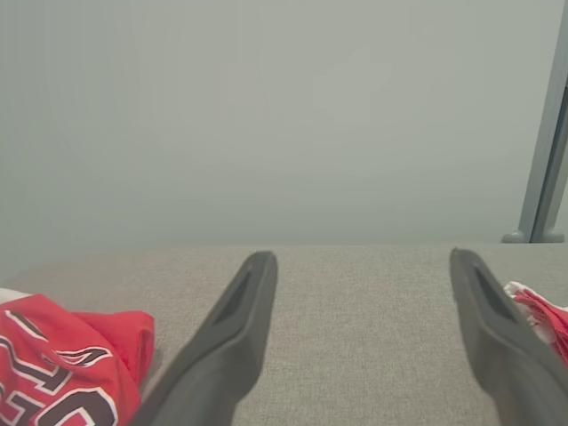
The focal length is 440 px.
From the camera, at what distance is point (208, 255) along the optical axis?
477 mm

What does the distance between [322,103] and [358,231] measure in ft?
0.740

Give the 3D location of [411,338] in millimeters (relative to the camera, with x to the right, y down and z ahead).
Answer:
(92, 93, 307)

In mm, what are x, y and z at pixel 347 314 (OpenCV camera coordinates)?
(50, 81, 343)

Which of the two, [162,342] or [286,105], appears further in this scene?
[286,105]

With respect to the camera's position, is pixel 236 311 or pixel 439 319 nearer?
pixel 236 311

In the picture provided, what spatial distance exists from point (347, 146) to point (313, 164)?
61 millimetres

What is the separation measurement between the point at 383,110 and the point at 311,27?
0.156 m

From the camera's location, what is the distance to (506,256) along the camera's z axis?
0.415 m

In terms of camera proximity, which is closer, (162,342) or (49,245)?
(162,342)

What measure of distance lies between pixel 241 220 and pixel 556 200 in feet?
1.805

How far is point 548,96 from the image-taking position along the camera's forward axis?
2.047 feet

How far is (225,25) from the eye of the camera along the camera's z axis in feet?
2.072

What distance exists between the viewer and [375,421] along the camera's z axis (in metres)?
0.247

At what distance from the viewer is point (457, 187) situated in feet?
2.296

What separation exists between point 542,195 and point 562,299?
17.64 inches

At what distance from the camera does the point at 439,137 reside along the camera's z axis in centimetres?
66.7

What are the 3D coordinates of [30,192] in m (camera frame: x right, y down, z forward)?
(-0.395, -0.031, 0.770)

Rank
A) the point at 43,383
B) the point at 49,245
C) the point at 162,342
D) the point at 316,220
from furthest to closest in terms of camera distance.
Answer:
1. the point at 49,245
2. the point at 316,220
3. the point at 162,342
4. the point at 43,383

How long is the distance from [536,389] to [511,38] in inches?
26.41

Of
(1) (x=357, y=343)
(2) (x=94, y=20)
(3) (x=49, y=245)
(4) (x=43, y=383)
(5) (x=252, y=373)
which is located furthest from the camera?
(3) (x=49, y=245)

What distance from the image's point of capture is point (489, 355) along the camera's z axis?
73mm

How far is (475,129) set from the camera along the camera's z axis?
0.655 metres
